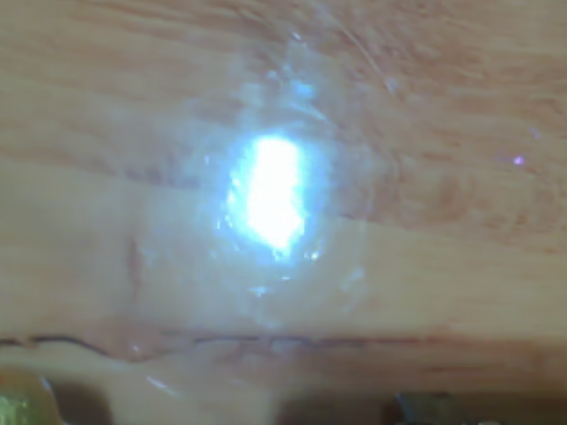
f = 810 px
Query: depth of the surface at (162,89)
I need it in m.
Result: 0.26 metres.
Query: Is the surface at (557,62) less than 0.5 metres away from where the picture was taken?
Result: Yes.
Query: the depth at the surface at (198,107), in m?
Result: 0.26 metres.
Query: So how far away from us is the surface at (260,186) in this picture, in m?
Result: 0.26 metres.
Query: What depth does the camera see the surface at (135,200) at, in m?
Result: 0.26 metres.
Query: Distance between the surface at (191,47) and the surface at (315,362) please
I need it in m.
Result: 0.11 metres.
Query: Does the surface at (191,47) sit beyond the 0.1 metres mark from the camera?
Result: Yes.
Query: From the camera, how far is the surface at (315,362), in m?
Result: 0.25 metres.
